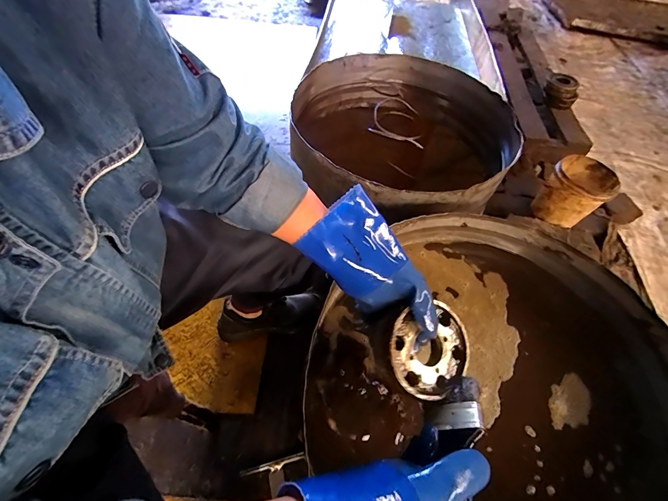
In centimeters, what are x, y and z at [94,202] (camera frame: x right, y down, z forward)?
(-18.2, -3.7, 24.3)

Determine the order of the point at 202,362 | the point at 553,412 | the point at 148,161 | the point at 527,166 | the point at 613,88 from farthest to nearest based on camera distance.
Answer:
the point at 613,88
the point at 527,166
the point at 202,362
the point at 553,412
the point at 148,161

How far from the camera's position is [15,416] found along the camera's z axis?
162mm

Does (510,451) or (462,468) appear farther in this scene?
(510,451)

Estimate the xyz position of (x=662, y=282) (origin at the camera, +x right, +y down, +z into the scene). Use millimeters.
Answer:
(880, 86, 855)

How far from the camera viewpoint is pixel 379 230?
388mm

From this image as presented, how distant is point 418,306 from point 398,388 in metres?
0.166

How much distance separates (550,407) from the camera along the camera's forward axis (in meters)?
0.465

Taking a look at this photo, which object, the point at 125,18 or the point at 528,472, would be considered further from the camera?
the point at 528,472

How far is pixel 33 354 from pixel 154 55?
21.6cm

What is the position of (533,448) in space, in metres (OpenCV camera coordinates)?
(0.273, 0.271, 0.436)

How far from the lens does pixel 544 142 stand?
1.012m

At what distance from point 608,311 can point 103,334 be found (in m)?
0.668

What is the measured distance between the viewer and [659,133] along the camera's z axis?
1.129m

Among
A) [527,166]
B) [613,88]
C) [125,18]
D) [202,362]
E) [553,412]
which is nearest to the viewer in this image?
[125,18]

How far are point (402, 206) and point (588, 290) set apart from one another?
0.340 m

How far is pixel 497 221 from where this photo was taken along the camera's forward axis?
1.842ft

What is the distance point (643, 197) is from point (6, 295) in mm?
1416

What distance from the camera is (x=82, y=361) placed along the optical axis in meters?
0.196

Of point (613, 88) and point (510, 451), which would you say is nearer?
point (510, 451)

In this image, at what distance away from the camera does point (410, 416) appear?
45.0cm

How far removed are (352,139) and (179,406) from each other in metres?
0.838

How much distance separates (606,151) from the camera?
108.7 cm
